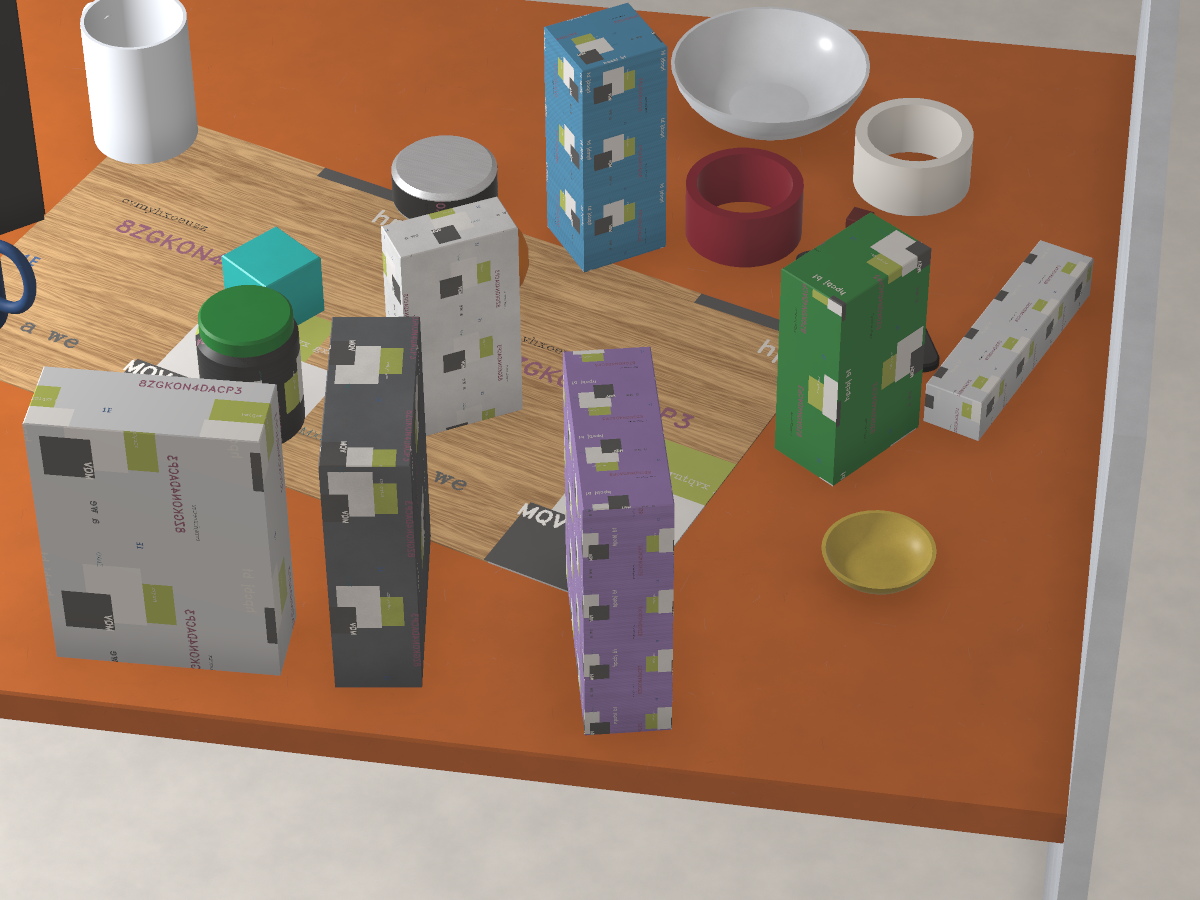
Question: Does the surface at (332, 447) or the box at (606, 136) sit farther from the camera? Answer in a sentence.
Answer: Out of the surface at (332, 447) and the box at (606, 136), the one further from the camera is the box at (606, 136).

Question: Based on this photo, what's the distance between the box at (606, 136) and the bowl at (878, 551)? Answer in a sentence.
Answer: The Euclidean distance from the box at (606, 136) to the bowl at (878, 551) measures 0.40 meters.

Question: please estimate depth for the bowl at (878, 551)
Answer in a sentence.
Answer: The distance from the camera to the bowl at (878, 551) is 2.58 meters.

Question: From this vantage point, how far off is the surface at (408, 654)? Answer in a sentence.
Answer: From the viewpoint of this photo, the surface at (408, 654) is 2.46 meters away.

